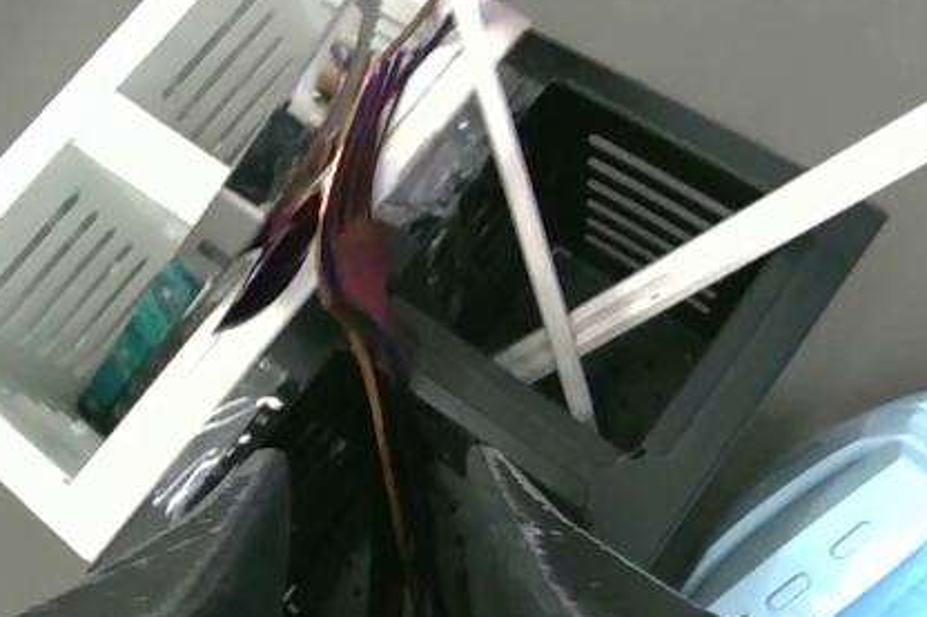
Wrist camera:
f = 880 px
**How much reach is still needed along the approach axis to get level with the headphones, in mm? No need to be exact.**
26 mm

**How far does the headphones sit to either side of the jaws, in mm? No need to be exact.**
Right 127 mm

